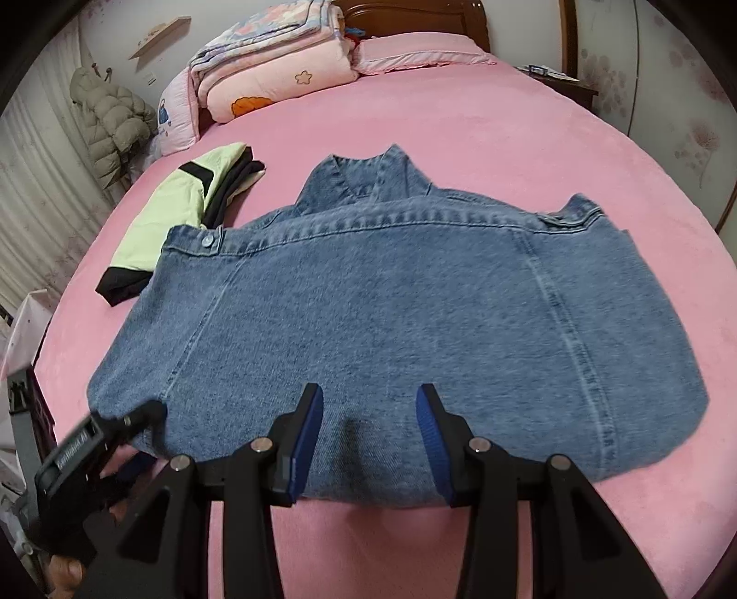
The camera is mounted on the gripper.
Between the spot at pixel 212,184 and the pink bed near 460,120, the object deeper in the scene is the pink bed near 460,120.
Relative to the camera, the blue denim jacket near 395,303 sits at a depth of 22.0 cm.
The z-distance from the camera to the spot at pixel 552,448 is 13.2 cm.
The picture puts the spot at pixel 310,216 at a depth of 28.7 cm.
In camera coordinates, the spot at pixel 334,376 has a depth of 19.1 cm.
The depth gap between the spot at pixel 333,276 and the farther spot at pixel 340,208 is 4.7 cm.
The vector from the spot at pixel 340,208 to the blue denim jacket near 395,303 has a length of 13.7 cm.
